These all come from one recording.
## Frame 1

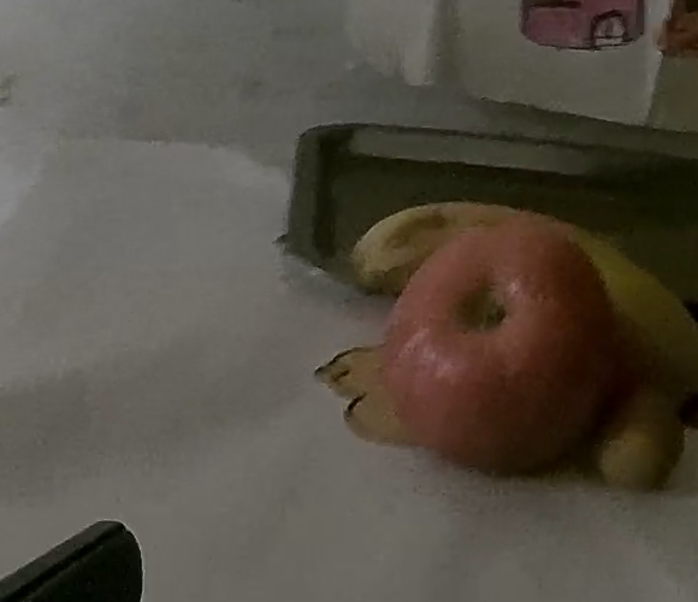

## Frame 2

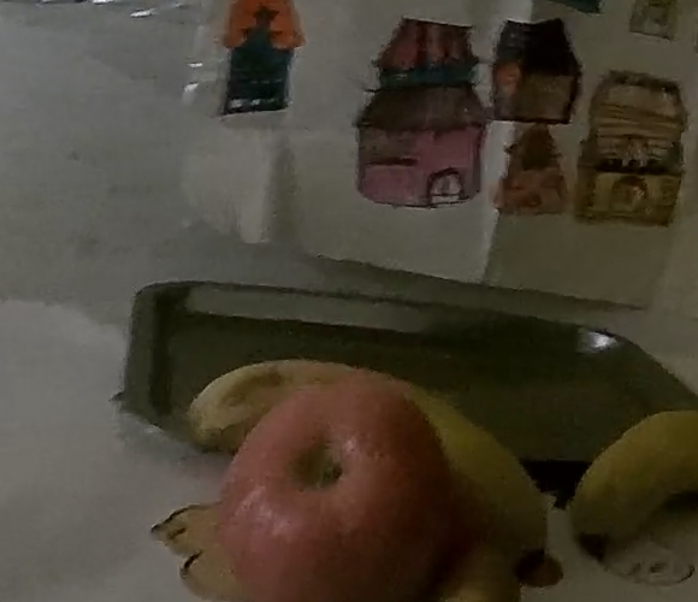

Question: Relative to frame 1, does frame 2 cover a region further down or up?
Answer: up

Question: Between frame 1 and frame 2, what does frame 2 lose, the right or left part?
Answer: left

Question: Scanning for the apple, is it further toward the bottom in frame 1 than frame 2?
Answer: no

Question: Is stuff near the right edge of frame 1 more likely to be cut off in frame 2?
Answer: no

